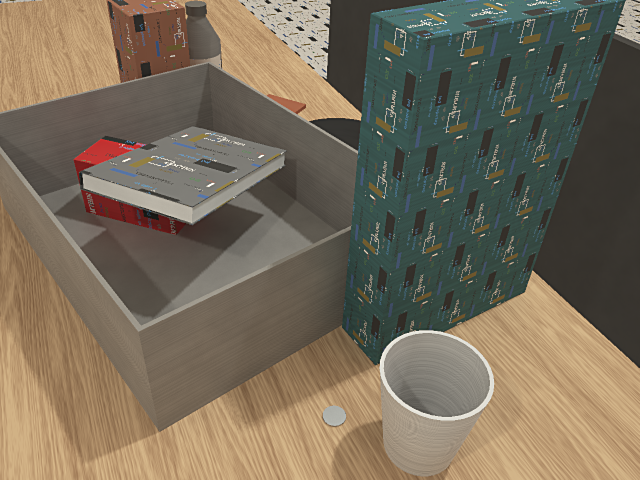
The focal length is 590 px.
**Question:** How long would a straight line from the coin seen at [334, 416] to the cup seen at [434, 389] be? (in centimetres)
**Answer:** about 9 centimetres

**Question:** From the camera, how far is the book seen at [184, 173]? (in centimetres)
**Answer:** about 59 centimetres

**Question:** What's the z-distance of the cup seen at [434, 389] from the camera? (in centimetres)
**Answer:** about 49 centimetres

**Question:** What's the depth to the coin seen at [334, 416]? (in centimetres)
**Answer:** about 51 centimetres

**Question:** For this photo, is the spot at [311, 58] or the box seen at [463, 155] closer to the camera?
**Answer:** the box seen at [463, 155]

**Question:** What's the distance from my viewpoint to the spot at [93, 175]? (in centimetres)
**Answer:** about 57 centimetres

